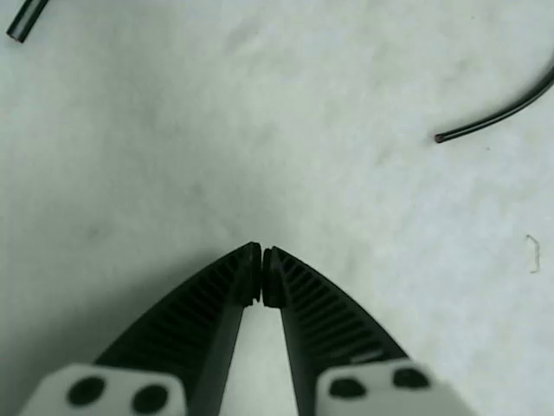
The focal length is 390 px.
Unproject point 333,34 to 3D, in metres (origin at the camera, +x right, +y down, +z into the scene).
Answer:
(0.017, -0.062, 0.140)

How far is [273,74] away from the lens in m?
0.138

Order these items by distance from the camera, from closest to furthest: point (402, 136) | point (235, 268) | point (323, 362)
point (323, 362)
point (235, 268)
point (402, 136)

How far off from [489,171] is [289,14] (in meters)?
0.091

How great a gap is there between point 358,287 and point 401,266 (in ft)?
0.054

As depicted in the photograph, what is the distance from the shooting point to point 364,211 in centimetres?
13.7

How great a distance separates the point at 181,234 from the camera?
133 millimetres

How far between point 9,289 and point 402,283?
0.431ft

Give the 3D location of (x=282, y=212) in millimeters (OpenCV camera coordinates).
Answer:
(-1, 2, 135)

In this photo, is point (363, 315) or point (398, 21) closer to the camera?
point (363, 315)

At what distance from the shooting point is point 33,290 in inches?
5.06

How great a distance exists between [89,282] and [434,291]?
0.117 metres

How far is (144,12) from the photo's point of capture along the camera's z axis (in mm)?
137

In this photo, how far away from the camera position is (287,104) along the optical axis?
0.138 metres

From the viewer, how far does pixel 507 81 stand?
14.2 centimetres

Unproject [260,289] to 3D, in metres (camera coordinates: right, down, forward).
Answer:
(-0.009, 0.026, 0.126)

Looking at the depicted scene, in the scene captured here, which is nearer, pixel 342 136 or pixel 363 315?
pixel 363 315

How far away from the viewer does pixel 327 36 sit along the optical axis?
140 mm

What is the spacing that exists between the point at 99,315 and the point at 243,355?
0.049m

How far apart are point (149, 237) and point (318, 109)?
7.3 cm

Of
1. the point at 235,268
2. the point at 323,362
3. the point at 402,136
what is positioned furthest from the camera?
the point at 402,136

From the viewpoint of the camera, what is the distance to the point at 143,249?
5.18 inches

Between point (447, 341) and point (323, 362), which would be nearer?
point (323, 362)
